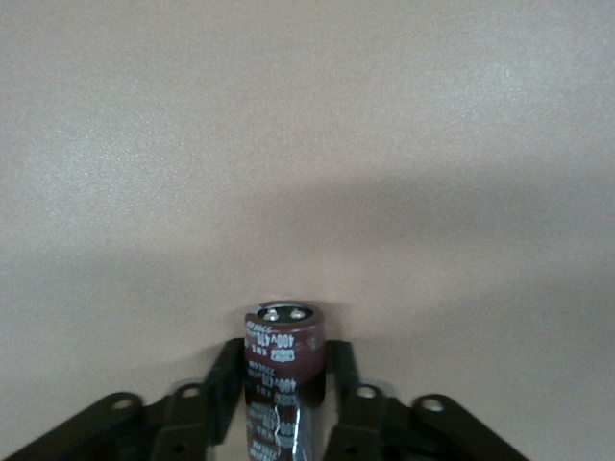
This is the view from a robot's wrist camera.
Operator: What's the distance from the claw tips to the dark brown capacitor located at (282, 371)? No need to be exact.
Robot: Approximately 0.04 metres.
